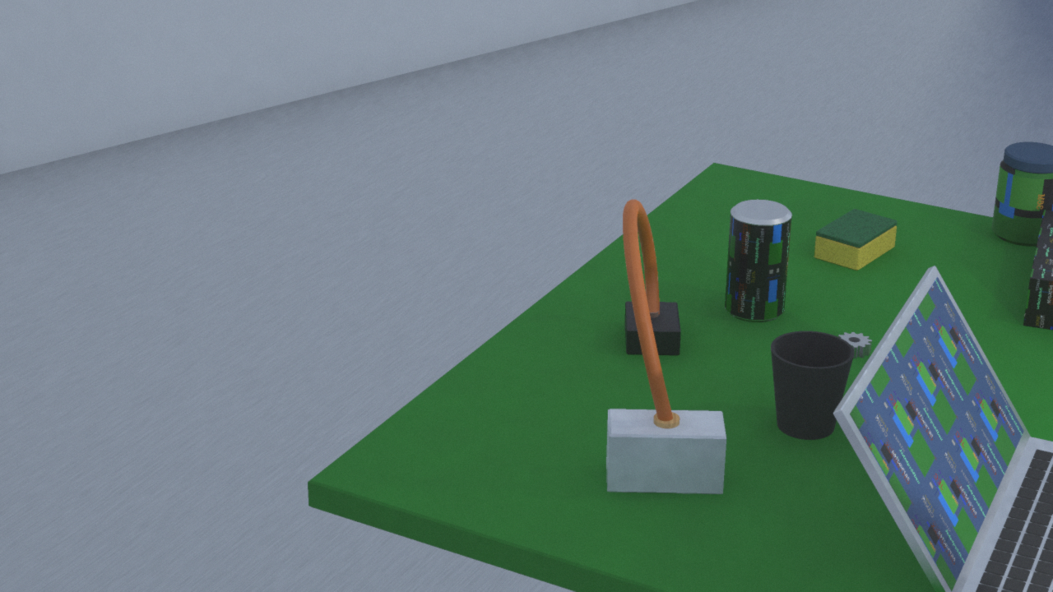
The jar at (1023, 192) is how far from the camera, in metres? roughly 2.12 meters
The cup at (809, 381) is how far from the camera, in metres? roughly 1.68 meters
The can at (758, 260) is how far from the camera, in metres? roughly 1.92 meters
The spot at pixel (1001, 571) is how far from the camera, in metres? roughly 1.50 meters
